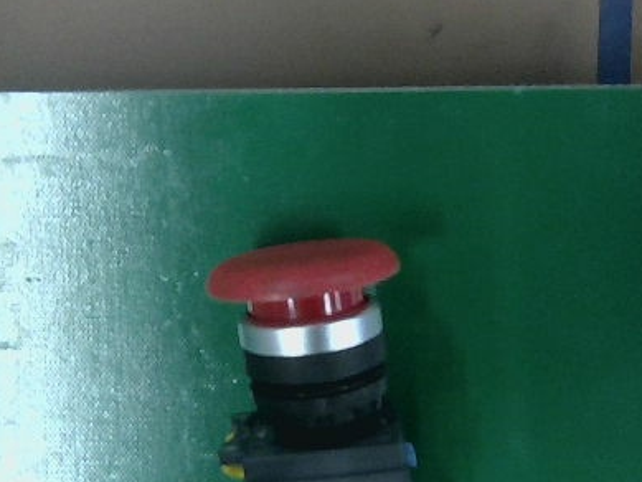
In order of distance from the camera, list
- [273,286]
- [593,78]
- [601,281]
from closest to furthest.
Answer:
1. [273,286]
2. [601,281]
3. [593,78]

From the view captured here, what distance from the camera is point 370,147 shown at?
17.4 centimetres

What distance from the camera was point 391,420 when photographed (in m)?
0.161

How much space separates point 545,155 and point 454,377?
0.179 feet

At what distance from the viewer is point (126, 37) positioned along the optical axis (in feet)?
0.795

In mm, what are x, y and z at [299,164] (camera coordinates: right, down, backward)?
(-5, -17, -175)

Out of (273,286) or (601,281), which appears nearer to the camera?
(273,286)

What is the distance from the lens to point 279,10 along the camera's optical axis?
240 mm

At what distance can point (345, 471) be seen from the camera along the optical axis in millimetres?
154

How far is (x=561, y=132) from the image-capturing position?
0.565ft

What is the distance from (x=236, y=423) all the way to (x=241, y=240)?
42mm

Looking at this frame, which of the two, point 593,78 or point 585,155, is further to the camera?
point 593,78

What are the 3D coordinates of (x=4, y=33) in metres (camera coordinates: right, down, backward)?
(-0.098, -0.064, -0.243)

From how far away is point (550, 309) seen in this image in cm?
17.5

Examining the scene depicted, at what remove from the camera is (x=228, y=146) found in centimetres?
17.5

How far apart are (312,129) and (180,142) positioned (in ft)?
0.098

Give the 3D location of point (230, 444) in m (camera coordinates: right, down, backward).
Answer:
(-0.019, 0.044, -0.163)

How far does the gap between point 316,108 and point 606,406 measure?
3.80 inches

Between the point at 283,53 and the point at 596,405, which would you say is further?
the point at 283,53

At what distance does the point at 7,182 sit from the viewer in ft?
0.582

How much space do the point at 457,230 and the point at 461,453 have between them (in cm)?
5.3

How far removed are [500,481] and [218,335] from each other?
0.246ft

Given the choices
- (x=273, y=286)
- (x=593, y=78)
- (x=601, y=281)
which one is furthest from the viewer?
(x=593, y=78)
